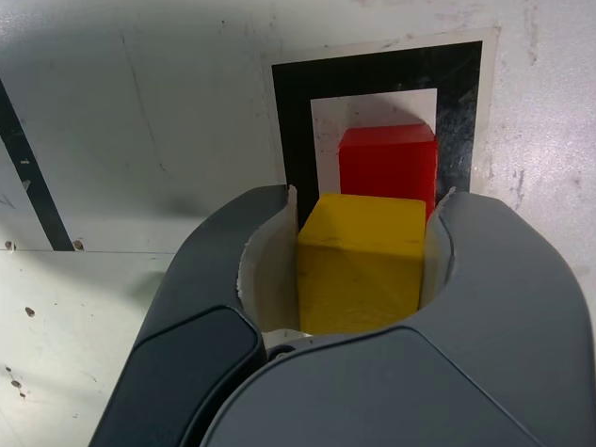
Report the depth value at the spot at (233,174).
216 millimeters
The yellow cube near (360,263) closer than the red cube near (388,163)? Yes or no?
yes
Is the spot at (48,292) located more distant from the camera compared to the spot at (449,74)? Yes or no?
yes
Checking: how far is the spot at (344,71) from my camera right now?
179 millimeters
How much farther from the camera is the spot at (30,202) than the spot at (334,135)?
65 millimeters
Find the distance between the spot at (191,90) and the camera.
199 millimeters
